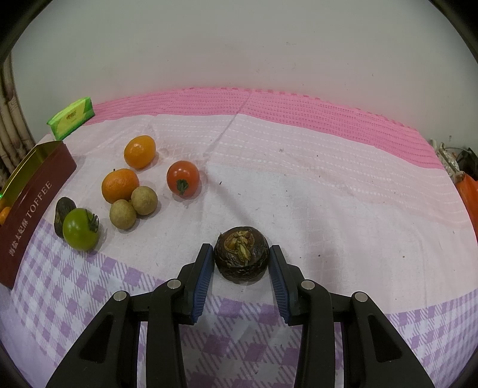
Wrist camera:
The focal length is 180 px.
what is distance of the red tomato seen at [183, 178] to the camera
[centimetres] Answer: Looks like 14.3 centimetres.
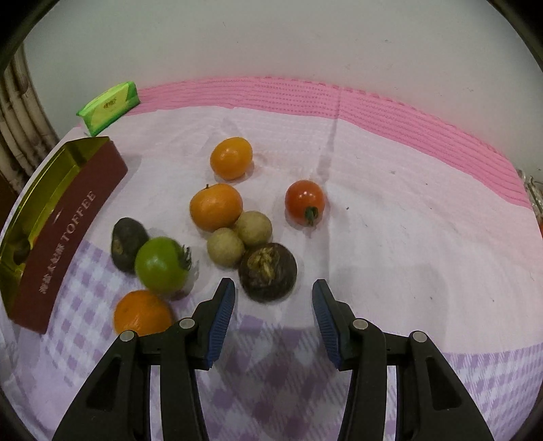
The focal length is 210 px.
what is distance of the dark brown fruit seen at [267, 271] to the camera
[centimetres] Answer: Looks like 11.7 centimetres.
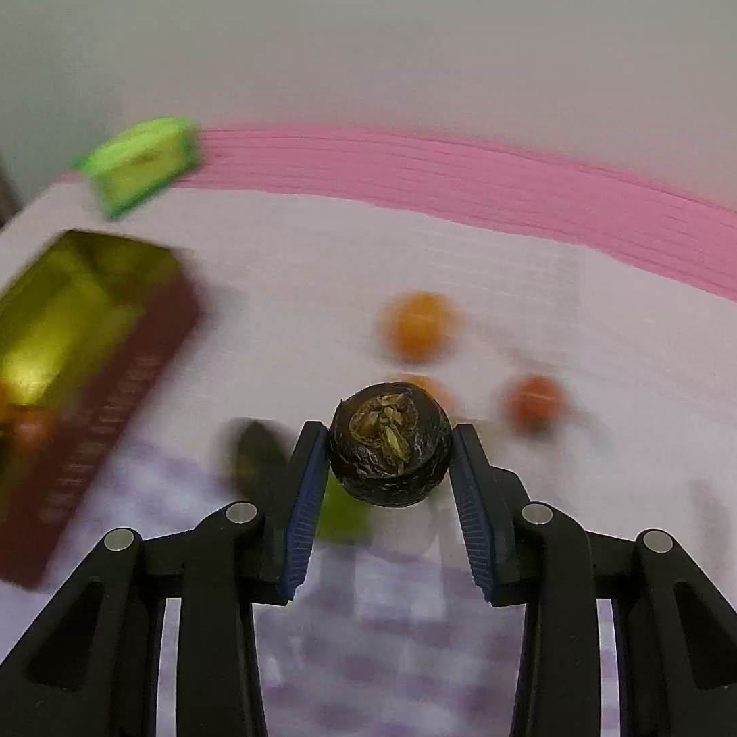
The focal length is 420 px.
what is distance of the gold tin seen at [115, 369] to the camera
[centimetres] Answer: Looks like 19.2 centimetres.
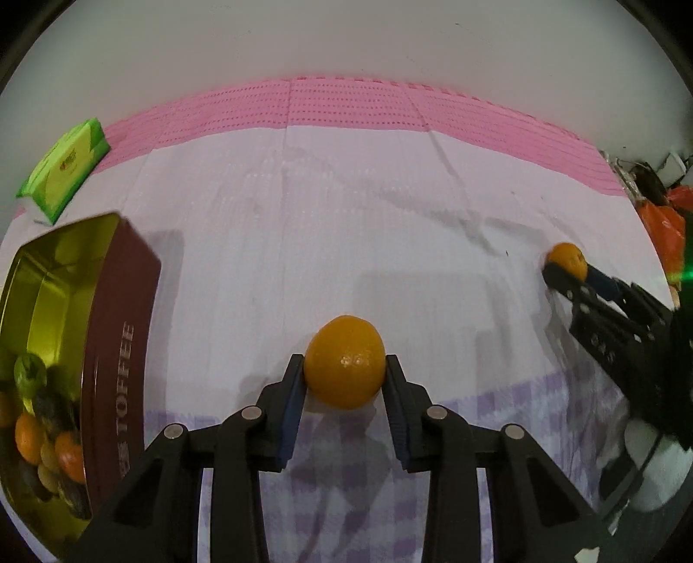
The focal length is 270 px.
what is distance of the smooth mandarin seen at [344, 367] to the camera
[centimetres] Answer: Looks like 10.3 centimetres.
